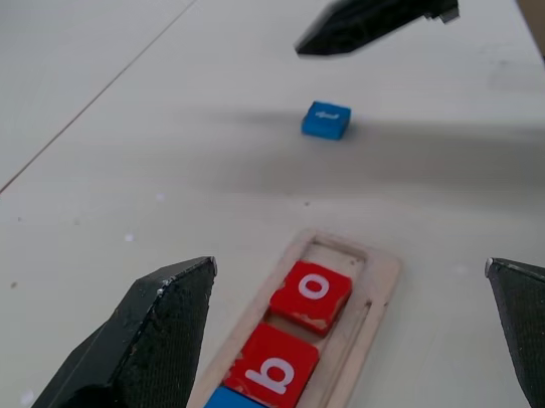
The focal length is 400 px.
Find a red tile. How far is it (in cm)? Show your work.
Position in the image: (271, 369)
Endpoints: (255, 400), (288, 335)
Size in the image = √((288 - 255)² + (400 - 335)²) = 73 px
Real size ≈ 3.1 cm
Depth = focal length · real size / size in the image = 400 · 3.1 / 73 = 17.0 cm
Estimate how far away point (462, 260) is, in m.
0.214
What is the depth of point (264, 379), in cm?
16.1
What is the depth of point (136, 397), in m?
0.063
